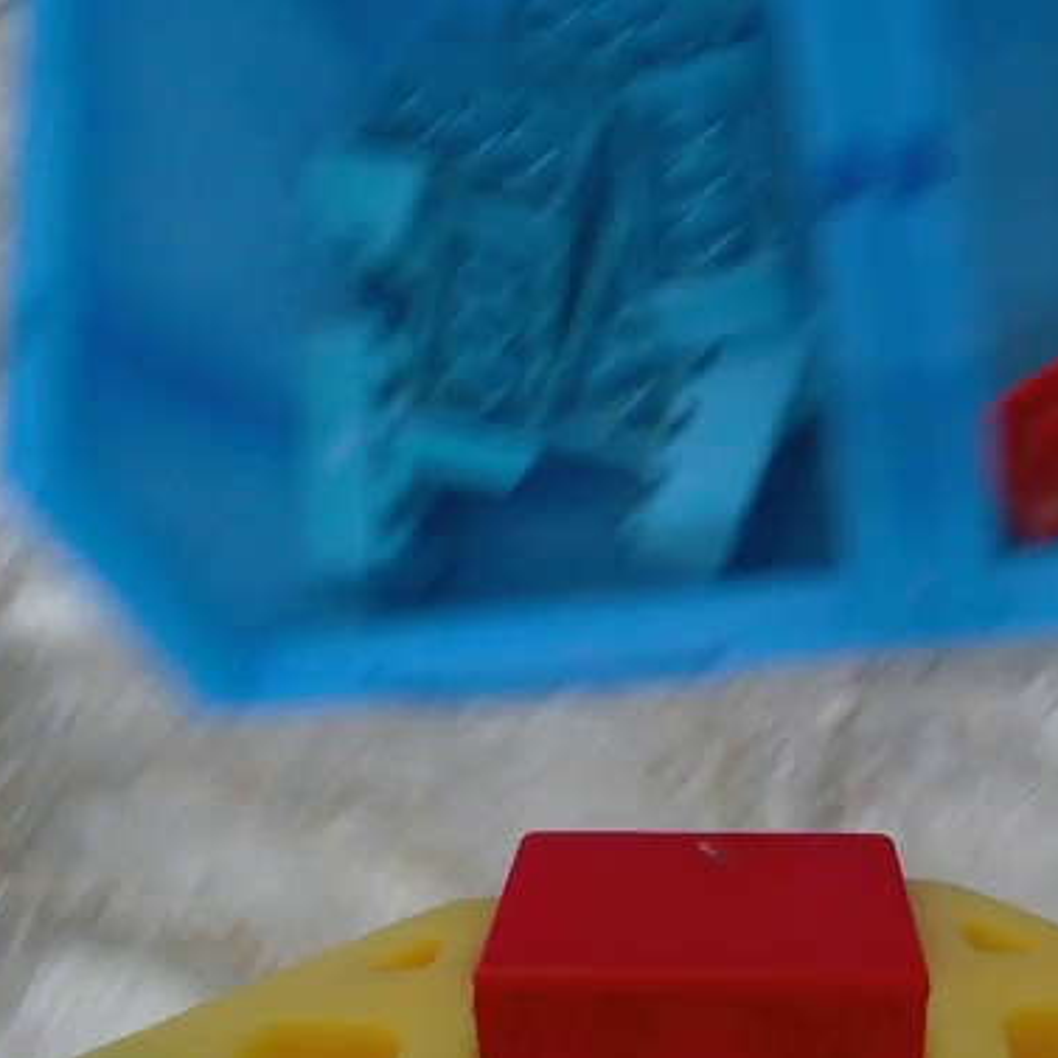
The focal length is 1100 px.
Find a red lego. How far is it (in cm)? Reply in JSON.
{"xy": [702, 1000], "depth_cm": 6.7}
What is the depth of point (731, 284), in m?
0.23
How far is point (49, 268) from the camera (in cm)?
18.9
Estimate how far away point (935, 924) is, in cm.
8.2
